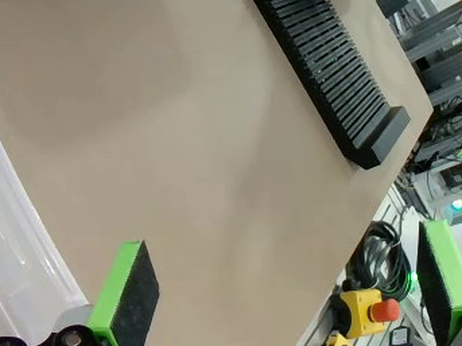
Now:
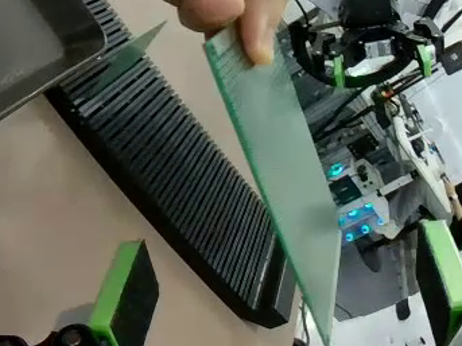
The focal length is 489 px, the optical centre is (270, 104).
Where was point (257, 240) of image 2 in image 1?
[370, 108]
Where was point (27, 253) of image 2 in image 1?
[205, 42]
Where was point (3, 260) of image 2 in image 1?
[189, 38]
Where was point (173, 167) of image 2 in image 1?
[314, 33]
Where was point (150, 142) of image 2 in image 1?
[300, 12]
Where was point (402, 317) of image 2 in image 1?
out of view
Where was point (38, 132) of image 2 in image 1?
out of view
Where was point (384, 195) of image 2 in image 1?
out of view
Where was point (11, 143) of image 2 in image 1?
out of view
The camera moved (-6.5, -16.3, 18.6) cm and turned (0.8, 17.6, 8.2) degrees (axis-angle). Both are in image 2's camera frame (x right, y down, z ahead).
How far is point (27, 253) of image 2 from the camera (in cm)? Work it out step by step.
Match in image 1: (205, 42)
Lens distortion: too large to triangulate
Depth by eye ≈ 34.9 cm
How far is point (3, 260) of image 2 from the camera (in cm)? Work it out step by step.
Match in image 1: (189, 38)
Lens distortion: too large to triangulate
Depth by eye ≈ 32.5 cm
